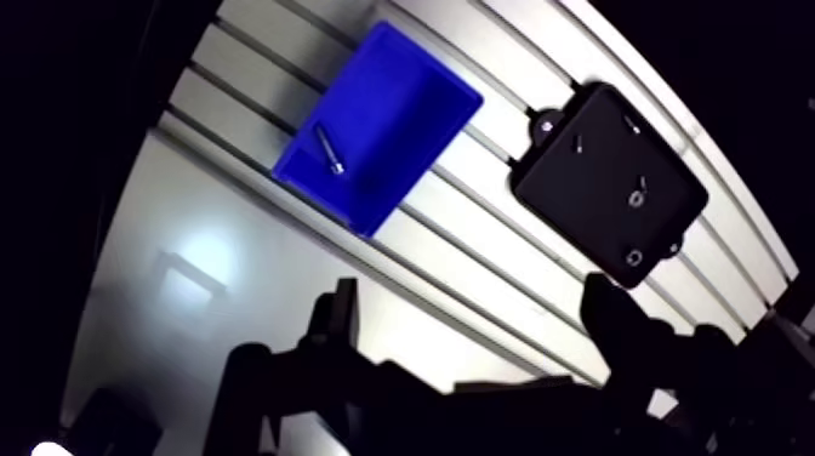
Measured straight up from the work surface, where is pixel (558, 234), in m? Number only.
0.016
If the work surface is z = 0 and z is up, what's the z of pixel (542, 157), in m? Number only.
0.018
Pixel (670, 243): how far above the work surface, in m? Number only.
0.018
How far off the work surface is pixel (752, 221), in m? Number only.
0.000
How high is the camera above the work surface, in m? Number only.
0.429
